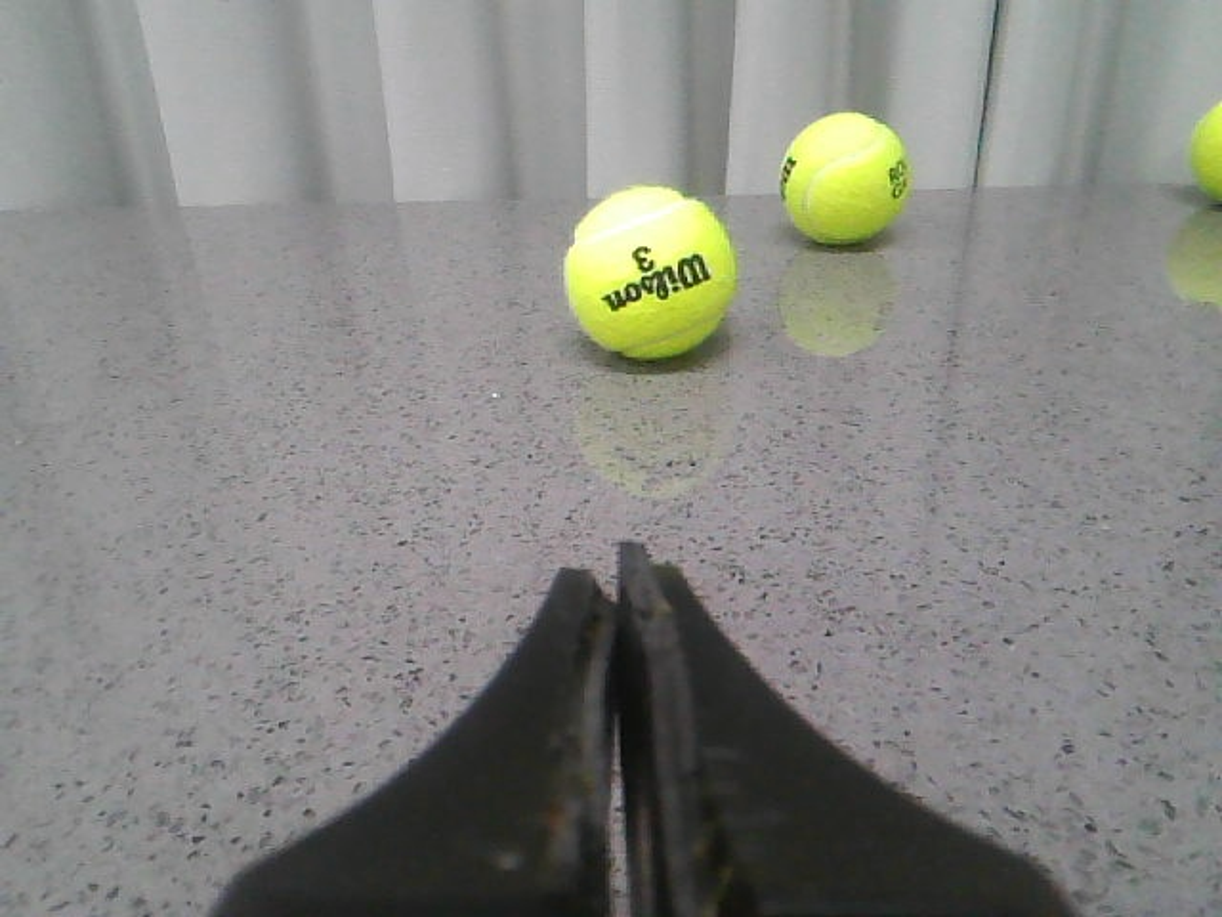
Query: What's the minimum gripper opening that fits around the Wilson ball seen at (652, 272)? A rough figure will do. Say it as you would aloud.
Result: Seven centimetres.
